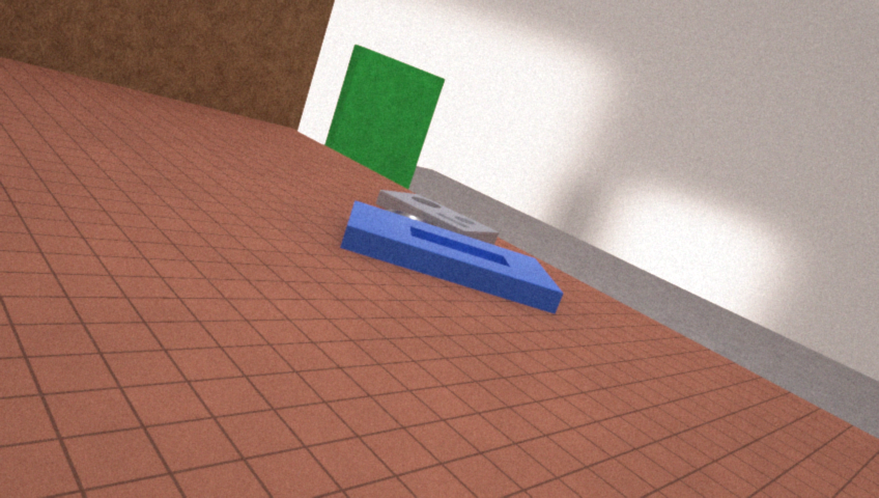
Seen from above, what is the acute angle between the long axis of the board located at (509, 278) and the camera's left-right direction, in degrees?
4 degrees

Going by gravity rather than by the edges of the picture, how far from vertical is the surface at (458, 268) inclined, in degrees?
0 degrees

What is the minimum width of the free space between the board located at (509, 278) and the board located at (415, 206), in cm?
3.6 cm

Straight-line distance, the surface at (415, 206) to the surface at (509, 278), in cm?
19.2 cm

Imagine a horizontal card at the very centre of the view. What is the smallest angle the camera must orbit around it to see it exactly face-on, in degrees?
77 degrees

